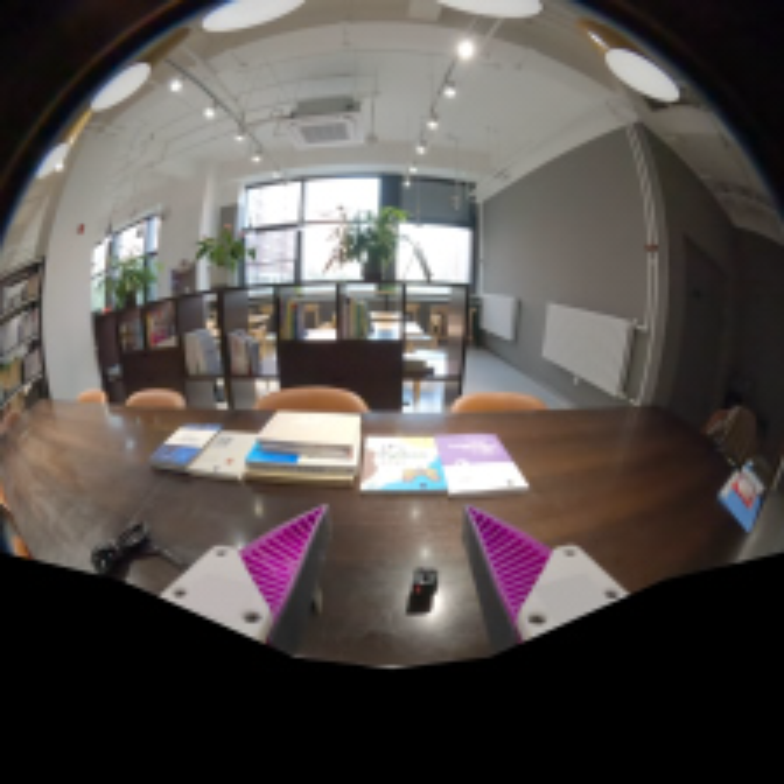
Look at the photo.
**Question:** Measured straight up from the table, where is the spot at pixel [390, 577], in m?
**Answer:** 0.000m

